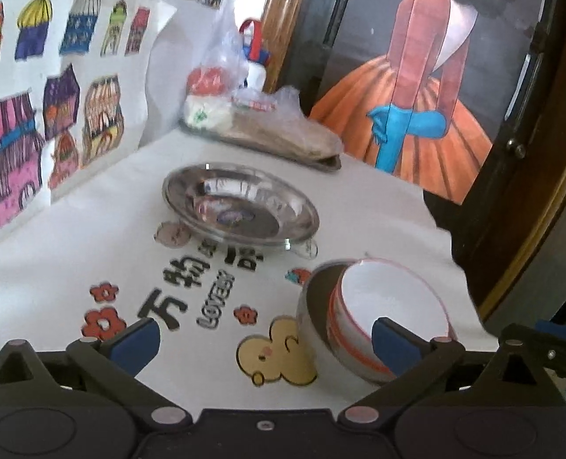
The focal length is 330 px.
**Question:** Along the viewing direction, how far away is the spot at (501, 238)? Tell me briefly.
**Answer:** Somewhere near 96.9 centimeters.

**Question:** Assess if the spot at (347, 149) is at a larger distance from the camera than the spot at (500, 457).
**Answer:** yep

**Question:** How far away from the viewer does the spot at (514, 242) sit? Tell me briefly.
**Answer:** Around 89.3 centimeters.

**Question:** What's the camera depth reading for the spot at (351, 92)? Tell me briefly.
**Answer:** Approximately 91.9 centimeters.

